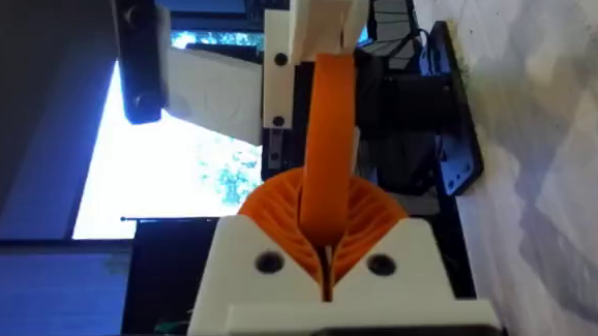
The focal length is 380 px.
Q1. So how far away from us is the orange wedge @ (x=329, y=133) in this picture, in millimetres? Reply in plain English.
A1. The orange wedge @ (x=329, y=133) has a depth from the camera of 138 mm.

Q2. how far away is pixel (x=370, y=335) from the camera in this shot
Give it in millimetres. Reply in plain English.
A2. Pixel (x=370, y=335) lies at roughly 91 mm from the camera.

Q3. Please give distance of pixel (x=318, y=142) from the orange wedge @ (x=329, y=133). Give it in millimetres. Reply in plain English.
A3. The orange wedge @ (x=329, y=133) lies at a distance from pixel (x=318, y=142) of about 5 mm.

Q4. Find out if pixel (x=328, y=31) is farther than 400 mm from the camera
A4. No

